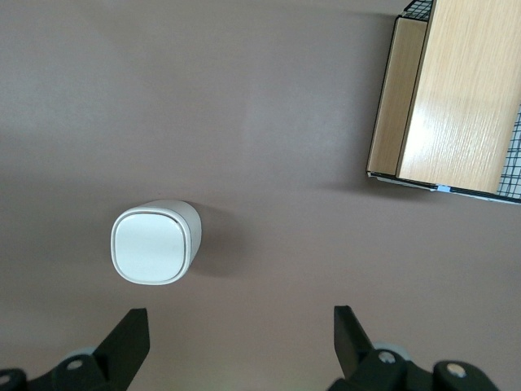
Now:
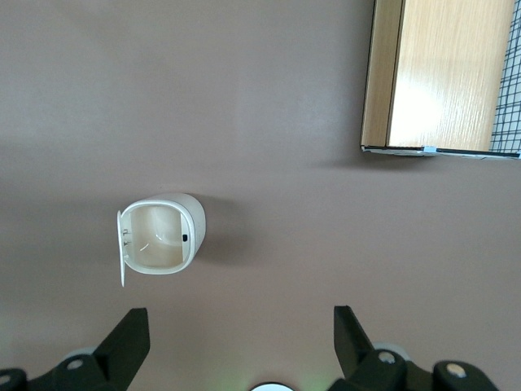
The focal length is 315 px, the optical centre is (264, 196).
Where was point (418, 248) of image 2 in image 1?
[414, 279]
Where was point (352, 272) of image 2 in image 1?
[345, 297]
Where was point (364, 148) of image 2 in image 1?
[370, 174]
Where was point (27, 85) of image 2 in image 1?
[30, 75]
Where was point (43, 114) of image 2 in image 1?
[44, 106]
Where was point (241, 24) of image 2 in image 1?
[258, 36]
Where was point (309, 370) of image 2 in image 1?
out of view
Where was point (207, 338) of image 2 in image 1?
[191, 351]
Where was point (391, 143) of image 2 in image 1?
[401, 175]
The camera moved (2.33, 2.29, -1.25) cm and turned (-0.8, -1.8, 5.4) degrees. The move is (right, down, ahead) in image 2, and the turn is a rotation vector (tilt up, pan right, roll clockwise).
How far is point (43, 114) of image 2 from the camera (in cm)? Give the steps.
Same point in image 1: (44, 106)
Lens distortion: small
Without the rotation = (44, 106) rotated by (0.8, 1.8, -5.4) degrees = (50, 124)
Shift in y = 124 - 114 = 10 px
Pixels from centre = 124 - 196 = -72 px
Depth = (focal length × move down - pixels from centre × move ahead) / shift = (315 × 2.29 - (-72) × (-1.25)) / 10 = (721.35 - 90) / 10 = 631.35 / 10 = 63.1 cm
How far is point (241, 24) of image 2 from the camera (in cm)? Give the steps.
Same point in image 1: (258, 36)
Lens distortion: small
Without the rotation = (258, 36) rotated by (0.8, 1.8, -5.4) degrees = (253, 31)
Shift in x = 253 - 241 = 12 px
Pixels from centre = 253 - 264 = -11 px
Depth = (focal length × move right - pixels from centre × move ahead) / shift = (315 × 2.33 - (-11) × (-1.25)) / 12 = (733.95 - 13.75) / 12 = 720.2 / 12 = 60.0 cm
